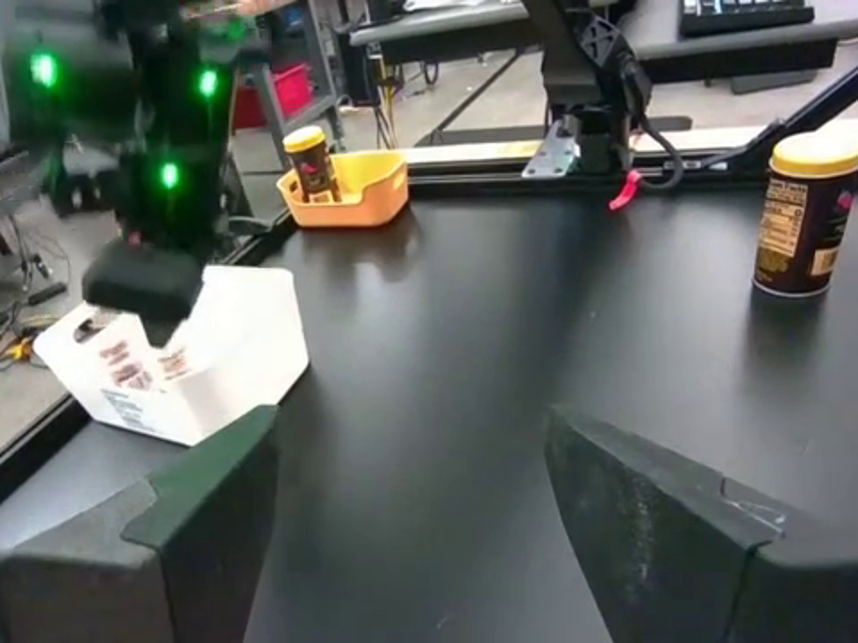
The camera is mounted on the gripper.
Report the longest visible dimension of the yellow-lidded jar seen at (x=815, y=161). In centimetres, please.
about 11.4cm
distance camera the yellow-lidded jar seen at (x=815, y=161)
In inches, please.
about 14.7in
